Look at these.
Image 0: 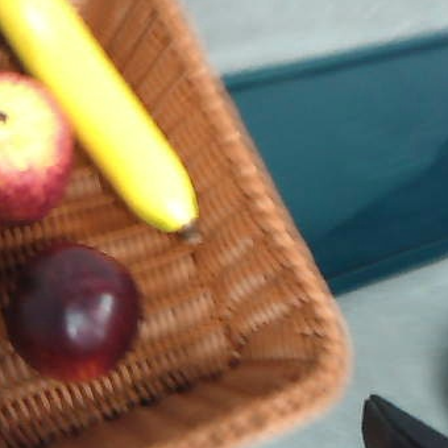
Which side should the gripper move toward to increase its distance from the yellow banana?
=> right
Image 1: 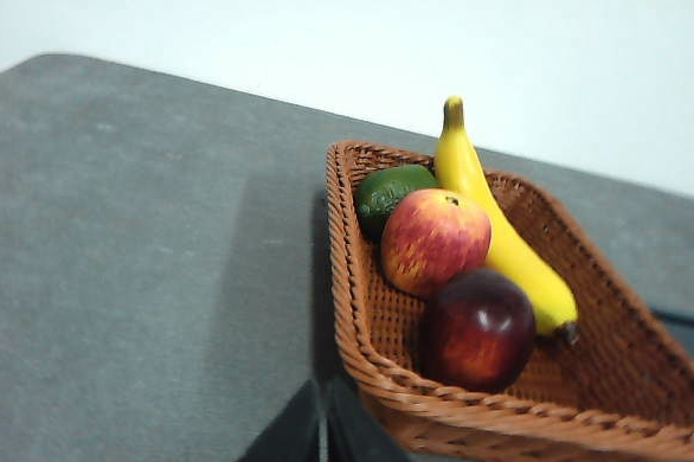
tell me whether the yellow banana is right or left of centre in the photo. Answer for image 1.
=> right
